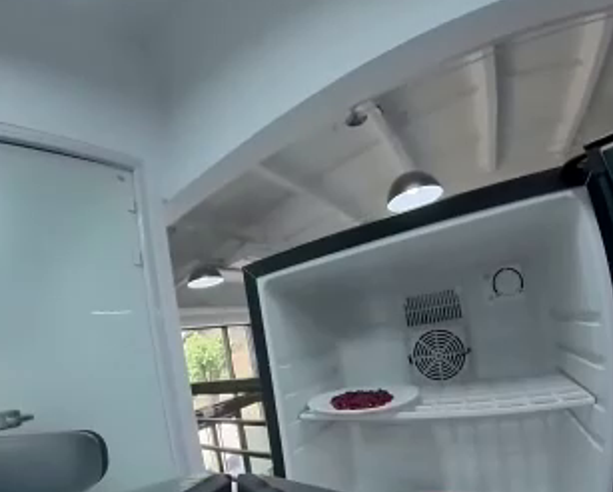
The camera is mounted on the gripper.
The estimated depth of pixel (x=34, y=313) from the camera is 959 mm.
The estimated depth of pixel (x=124, y=271) from the camera is 1458 mm.
The estimated depth of pixel (x=332, y=361) from the camera is 512 mm.
The estimated depth of pixel (x=126, y=383) from the camera is 1200 mm.
